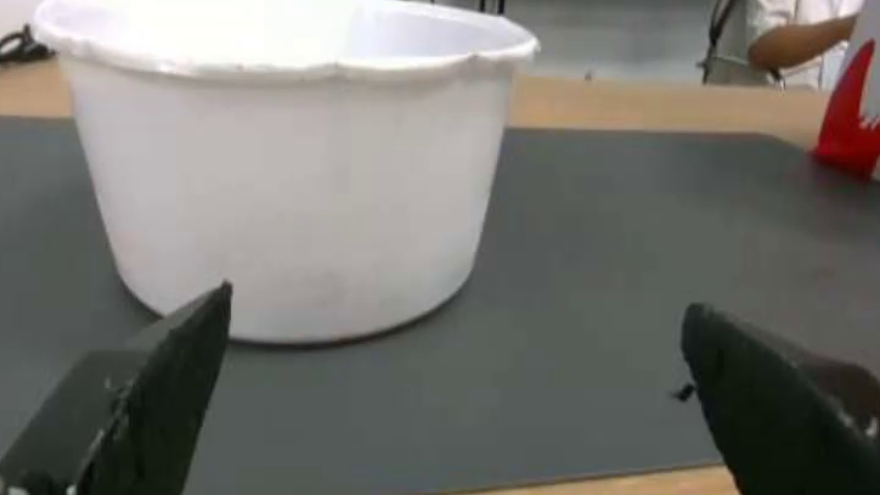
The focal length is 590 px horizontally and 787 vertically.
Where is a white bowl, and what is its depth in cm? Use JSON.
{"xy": [289, 145], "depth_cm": 21.7}
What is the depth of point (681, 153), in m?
0.537
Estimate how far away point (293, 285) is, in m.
0.247
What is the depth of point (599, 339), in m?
0.281
